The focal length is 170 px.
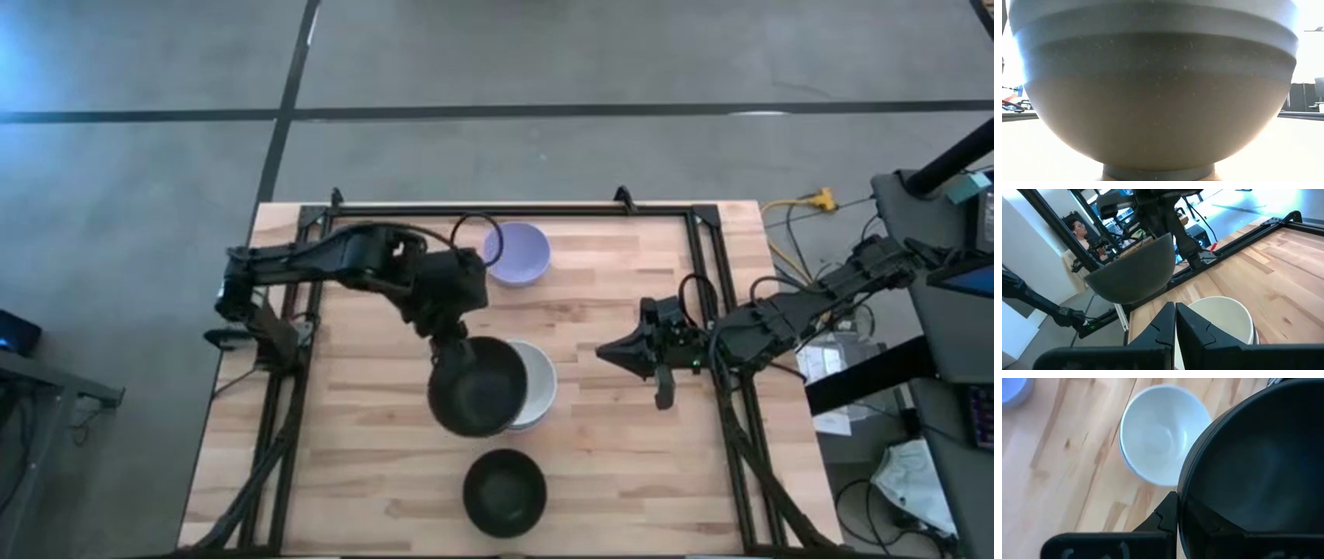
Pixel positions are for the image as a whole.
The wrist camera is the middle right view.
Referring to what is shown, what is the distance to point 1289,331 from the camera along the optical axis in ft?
1.189

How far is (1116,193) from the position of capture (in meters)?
0.244

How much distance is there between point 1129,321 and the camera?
71.6cm

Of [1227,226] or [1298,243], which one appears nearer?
[1298,243]

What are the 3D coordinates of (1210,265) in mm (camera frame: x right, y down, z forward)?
(198, -57, 717)

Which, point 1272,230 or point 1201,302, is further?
point 1272,230

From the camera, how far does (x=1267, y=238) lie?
674 millimetres

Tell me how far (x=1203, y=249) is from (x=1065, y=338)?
10.486ft

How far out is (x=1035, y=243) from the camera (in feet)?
11.906

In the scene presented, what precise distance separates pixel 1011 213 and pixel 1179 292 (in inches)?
167.34

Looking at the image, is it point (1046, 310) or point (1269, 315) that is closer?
point (1269, 315)

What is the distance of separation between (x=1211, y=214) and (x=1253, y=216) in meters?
1.365

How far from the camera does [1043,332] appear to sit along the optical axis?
12.615 ft

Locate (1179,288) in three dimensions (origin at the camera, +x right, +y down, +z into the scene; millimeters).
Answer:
(70, 37, 715)

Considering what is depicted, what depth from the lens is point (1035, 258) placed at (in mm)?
3735

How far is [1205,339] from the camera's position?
6.3cm

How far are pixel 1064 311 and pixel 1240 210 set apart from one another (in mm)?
3676
